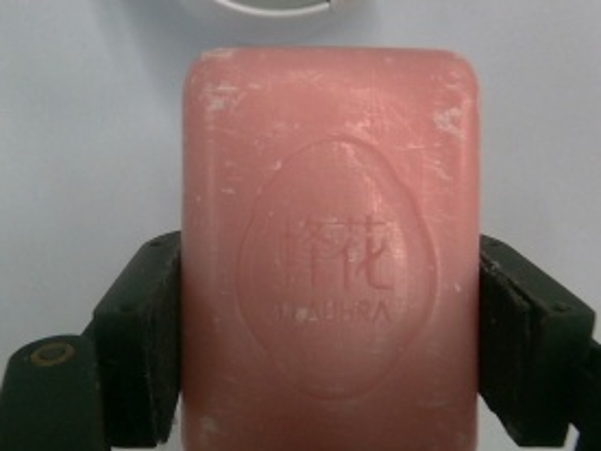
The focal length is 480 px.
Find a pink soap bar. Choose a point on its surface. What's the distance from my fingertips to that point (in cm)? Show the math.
Where the fingertips would meet: pixel (319, 271), depth ≈ 11.2 cm
Pink soap bar: pixel (329, 256), depth ≈ 7.5 cm
Forward = object depth - fingertip depth = 7.5 - 11.2 = -3.7 cm
Right of the fingertips ≈ -0.1 cm
Down from the fingertips ≈ -0.5 cm
Distance = √(forward² + right² + down²) = √((-3.7)² + (-0.1)² + (-0.5)²) = 3.7 cm
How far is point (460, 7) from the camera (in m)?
0.19
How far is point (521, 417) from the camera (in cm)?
7.1
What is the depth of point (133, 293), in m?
0.07
